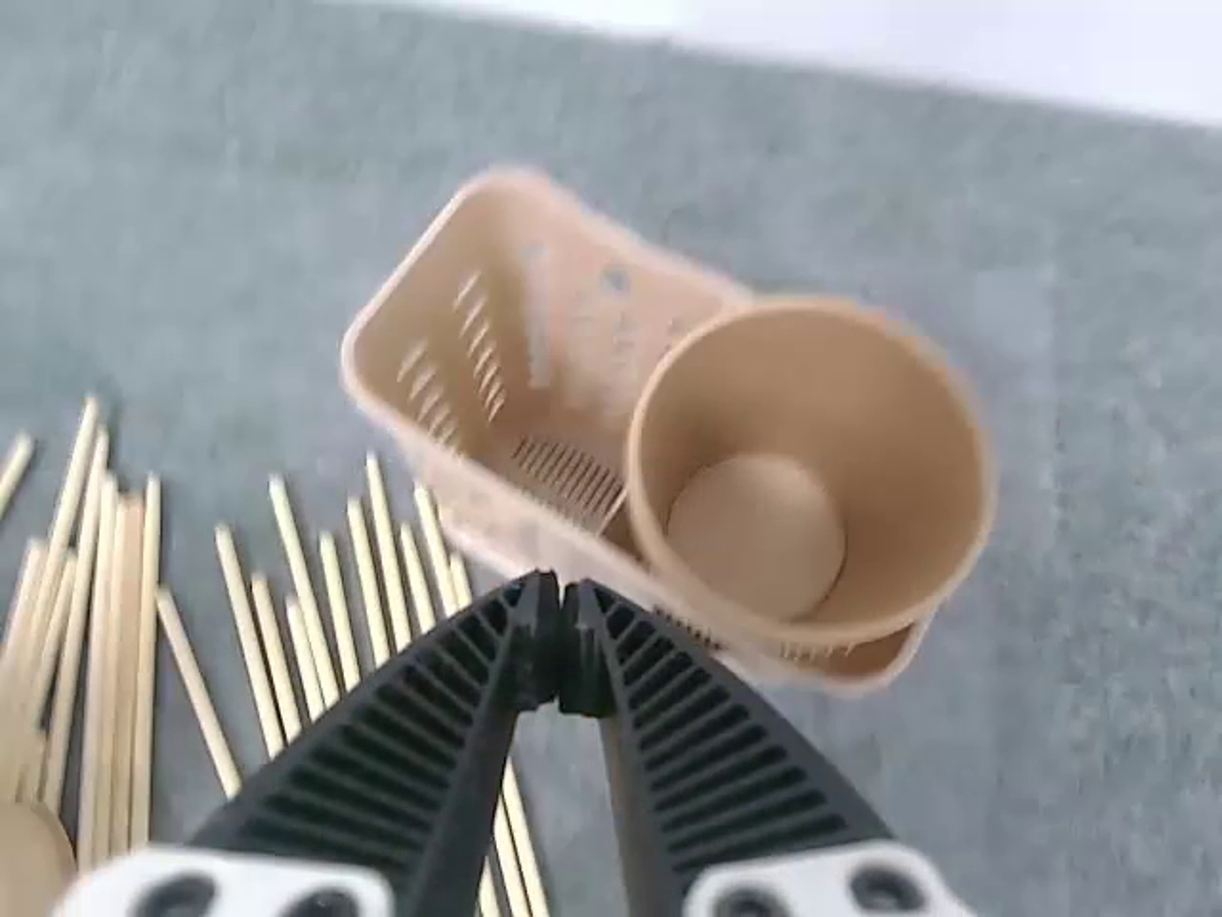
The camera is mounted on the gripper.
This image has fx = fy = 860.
* **straight-line distance the beige basket at pixel column 506, row 352 to the cup at pixel column 812, row 486 (mm):** 122
* **the cup at pixel column 812, row 486 span across (mm):** 78
* **proximity winner the beige basket vs the cup at pixel column 812, row 486:** cup
